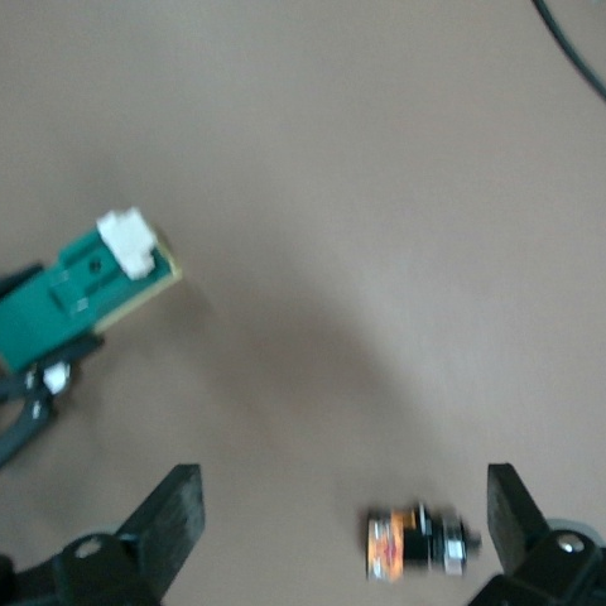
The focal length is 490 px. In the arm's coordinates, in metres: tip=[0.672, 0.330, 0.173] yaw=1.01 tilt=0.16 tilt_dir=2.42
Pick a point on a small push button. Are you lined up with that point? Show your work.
Small push button: pixel (413, 543)
Going straight down, the gripper lands at: (351, 401)
Error right in the picture ≈ 0.039 m
Error up in the picture ≈ -0.089 m
Picture right, in the arm's axes = (cos(yaw), sin(yaw)) = (cos(1.01), sin(1.01)) = (0.532, 0.847)
Picture up, in the arm's axes = (-sin(yaw), cos(yaw)) = (-0.847, 0.532)
Move = error right · picture right + error up · picture up = 0.039 · (0.532, 0.847) + (-0.089) · (-0.847, 0.532) = (0.096, -0.014) m
Goal = tip + move = (0.672, 0.330) + (0.096, -0.014) = (0.768, 0.316) m
Distance to move = √(0.096² + (-0.014)²) = 0.097 m
Lined up (within 0.02 m)? 0.097 ≥ 0.02, so no
